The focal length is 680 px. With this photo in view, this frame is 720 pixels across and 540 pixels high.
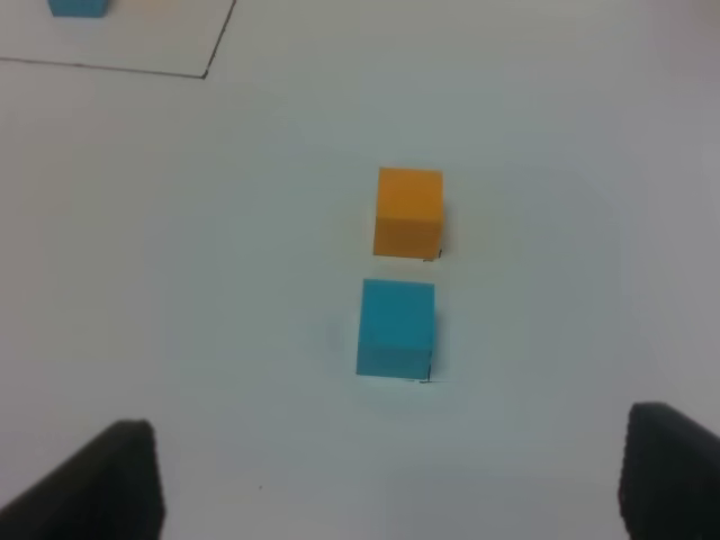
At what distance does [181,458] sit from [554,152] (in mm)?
327

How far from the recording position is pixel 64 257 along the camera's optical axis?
1.418ft

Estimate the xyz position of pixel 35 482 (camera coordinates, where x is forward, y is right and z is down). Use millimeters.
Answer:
(355, -168, 108)

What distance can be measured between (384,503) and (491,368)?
3.95 inches

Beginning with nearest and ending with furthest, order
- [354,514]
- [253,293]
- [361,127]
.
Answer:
[354,514], [253,293], [361,127]

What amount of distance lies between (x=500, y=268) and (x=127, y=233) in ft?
0.790

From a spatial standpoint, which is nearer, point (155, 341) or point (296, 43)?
point (155, 341)

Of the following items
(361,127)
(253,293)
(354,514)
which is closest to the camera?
(354,514)

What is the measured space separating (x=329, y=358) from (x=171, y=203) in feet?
0.513

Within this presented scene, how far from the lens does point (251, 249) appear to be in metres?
0.441

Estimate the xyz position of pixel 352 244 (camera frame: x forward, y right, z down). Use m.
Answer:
(0.446, -0.006, -0.017)

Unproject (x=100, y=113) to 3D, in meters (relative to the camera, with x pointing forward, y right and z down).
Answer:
(0.503, -0.191, -0.115)

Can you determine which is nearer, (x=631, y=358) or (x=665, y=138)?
(x=631, y=358)

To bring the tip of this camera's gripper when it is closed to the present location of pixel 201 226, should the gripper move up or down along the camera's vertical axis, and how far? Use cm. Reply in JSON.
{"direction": "up", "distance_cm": 5.9}

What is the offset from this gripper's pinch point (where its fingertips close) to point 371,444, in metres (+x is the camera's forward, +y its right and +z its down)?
(0.252, 0.003, 0.065)

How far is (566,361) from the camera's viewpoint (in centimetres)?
40.6

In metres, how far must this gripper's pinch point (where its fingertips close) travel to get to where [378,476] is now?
0.256

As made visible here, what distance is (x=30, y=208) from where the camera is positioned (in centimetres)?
45.3

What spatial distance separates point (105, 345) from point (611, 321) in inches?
11.89

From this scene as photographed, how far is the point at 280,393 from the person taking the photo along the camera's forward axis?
387 millimetres

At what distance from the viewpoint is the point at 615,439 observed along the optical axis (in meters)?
0.381

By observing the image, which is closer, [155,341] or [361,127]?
[155,341]

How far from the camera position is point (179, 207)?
458 millimetres

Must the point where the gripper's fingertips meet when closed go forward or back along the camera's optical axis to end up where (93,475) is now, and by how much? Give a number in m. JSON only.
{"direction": "back", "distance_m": 0.025}

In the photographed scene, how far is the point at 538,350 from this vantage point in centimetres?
40.9

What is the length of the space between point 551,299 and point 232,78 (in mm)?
292

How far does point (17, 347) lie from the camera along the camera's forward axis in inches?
15.62
